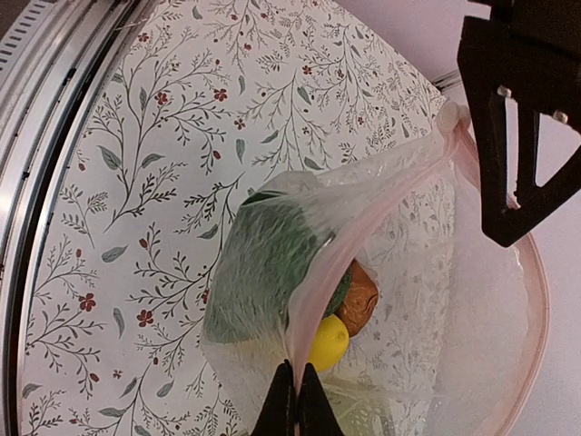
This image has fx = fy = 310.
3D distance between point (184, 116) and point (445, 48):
67.8 cm
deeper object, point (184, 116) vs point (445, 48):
Point (445, 48)
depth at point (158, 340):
28.6 cm
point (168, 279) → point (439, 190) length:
57.1 cm
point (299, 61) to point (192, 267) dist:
34.6 cm
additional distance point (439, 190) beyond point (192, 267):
30.7 cm
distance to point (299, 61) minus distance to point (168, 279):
14.3 cm
